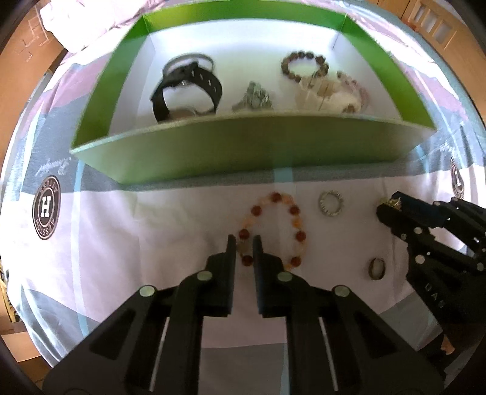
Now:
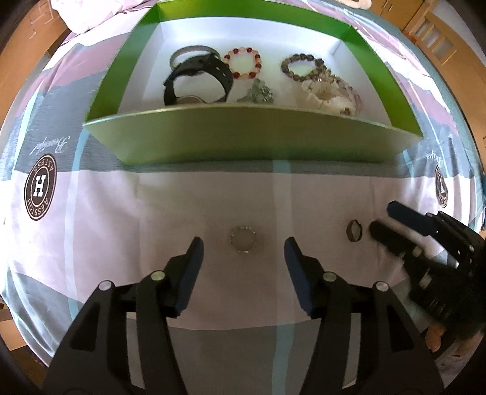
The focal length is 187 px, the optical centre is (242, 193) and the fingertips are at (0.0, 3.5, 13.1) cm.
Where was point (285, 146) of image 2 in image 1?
[286, 153]
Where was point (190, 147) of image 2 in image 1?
[185, 163]
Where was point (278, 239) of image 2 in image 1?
[282, 252]
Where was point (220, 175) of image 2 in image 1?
[217, 190]
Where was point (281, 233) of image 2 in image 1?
[285, 246]
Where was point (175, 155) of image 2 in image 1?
[170, 171]
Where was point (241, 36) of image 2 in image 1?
[236, 38]
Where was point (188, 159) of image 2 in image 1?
[184, 175]
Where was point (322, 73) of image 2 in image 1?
[323, 68]
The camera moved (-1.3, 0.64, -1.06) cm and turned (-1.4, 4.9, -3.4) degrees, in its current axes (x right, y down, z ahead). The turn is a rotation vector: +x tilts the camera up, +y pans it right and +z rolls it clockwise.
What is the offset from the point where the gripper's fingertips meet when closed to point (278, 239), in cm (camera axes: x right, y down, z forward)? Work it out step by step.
Same point in image 1: (282, 252)
Lens distortion: small
Corrected for the turn = (282, 252) rotated by (1.4, -4.9, 3.4) degrees = (262, 248)
Disparity in x = 262 - 278 = -16 px
Pixels from centre = 262 - 242 = 20 px
Depth = (focal length × move right - pixels from centre × move ahead) / disparity = (187 × (-1.3) - 20 × (-1.06)) / (-16) = (-243.1 - (-21.2)) / (-16) = -221.9 / (-16) = 13.9 cm
Right of the camera ≈ 2.7 cm
Down from the camera ≈ 3.6 cm
From the fingertips = (right, down, depth) - fingertips = (2.7, 3.6, 13.9) - (0.0, 3.5, 13.1) = (2.7, 0.1, 0.8) cm
Between the fingers? maybe
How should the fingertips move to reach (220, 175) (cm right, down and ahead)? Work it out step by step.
Same point in image 1: (217, 190)
Lens distortion: small
Corrected for the turn = (217, 190) rotated by (1.4, -4.9, 3.4) degrees = (201, 183)
Disparity in x = 201 - 220 = -19 px
Pixels from centre = 201 - 242 = -41 px
Depth = (focal length × move right - pixels from centre × move ahead) / disparity = (187 × (-1.3) - (-41) × (-1.06)) / (-19) = (-243.1 - 43.46) / (-19) = -286.56 / (-19) = 15.1 cm
Right of the camera = (x - centre x) × depth / focal length = (220 - 242) × 15.1 / 187 = -1.8 cm
Down from the camera = (y - centre y) × depth / focal length = (175 - 193) × 15.1 / 187 = -1.5 cm
From the fingertips = (right, down, depth) - fingertips = (-1.8, -1.5, 15.1) - (0.0, 3.5, 13.1) = (-1.8, -5.0, 2.0) cm
Between the fingers? no
